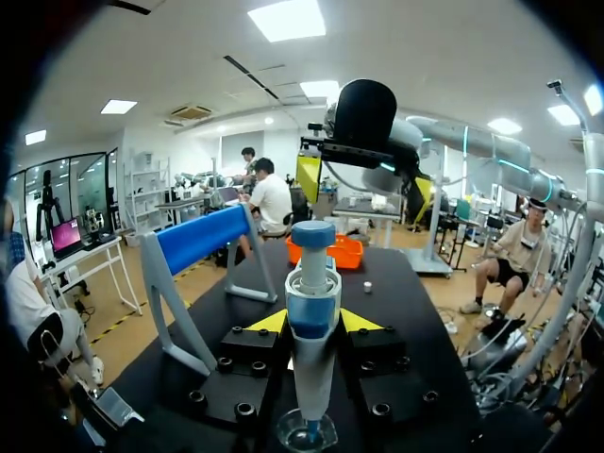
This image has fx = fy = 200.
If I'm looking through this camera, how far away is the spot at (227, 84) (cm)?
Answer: 221.8 cm.
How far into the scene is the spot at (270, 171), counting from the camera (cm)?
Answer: 217.8 cm.
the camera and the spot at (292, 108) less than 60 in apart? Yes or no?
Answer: No.
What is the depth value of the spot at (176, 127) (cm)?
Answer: 378.4 cm.
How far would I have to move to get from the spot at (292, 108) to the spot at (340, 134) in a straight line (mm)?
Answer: 4124 mm.
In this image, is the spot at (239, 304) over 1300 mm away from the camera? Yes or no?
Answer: No.
